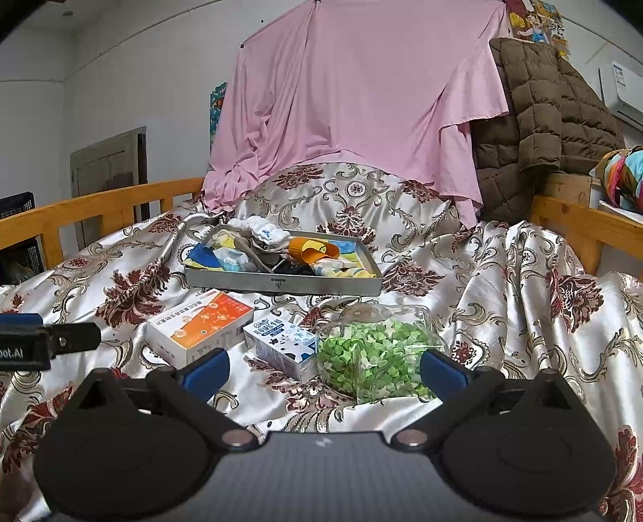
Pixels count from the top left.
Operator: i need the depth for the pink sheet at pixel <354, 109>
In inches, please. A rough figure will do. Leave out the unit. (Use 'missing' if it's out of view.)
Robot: 41
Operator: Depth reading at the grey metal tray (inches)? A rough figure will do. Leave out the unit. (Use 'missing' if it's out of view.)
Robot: 19
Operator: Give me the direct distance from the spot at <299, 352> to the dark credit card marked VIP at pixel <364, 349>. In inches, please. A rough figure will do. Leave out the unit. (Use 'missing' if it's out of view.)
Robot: missing
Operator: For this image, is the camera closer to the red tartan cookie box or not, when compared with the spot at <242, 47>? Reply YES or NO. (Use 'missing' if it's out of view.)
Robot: missing
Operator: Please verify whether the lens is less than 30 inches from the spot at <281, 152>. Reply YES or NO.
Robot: NO.
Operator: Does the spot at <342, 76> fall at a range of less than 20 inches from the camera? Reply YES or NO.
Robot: NO.
